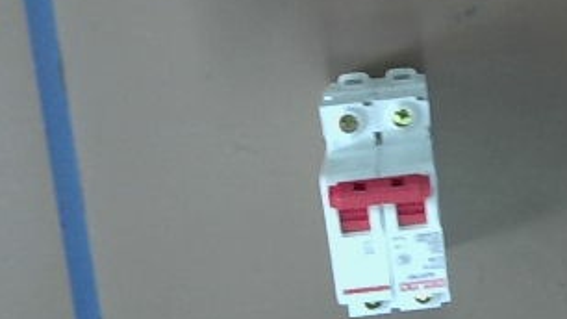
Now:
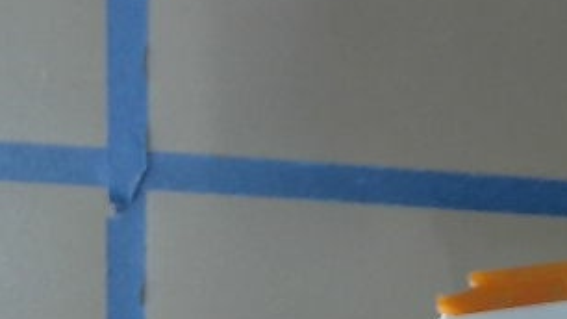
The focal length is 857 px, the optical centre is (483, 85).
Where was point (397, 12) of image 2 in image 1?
out of view
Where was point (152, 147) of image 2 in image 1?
out of view
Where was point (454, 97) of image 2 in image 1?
out of view
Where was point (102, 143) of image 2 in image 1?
out of view
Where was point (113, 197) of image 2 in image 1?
out of view
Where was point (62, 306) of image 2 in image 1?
out of view
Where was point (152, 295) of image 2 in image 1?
out of view
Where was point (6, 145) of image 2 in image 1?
out of view
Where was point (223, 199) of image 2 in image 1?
out of view
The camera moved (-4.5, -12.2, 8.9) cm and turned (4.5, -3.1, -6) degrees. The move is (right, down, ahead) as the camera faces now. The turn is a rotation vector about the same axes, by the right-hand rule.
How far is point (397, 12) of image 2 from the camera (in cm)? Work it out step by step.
In image 1: out of view, so can't triangulate
Depth by eye ≈ 21.0 cm
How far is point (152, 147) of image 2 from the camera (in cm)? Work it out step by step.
In image 1: out of view, so can't triangulate
Depth by eye ≈ 21.5 cm
